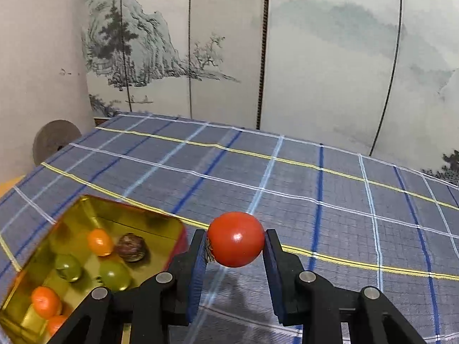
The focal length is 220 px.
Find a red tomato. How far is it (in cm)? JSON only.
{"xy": [235, 235], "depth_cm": 10.6}
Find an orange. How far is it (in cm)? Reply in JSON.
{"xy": [99, 240], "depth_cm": 23.1}
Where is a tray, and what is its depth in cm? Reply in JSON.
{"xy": [162, 232], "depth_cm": 27.6}
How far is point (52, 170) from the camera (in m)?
0.400
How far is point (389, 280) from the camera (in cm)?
22.0
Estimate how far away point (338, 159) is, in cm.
46.7
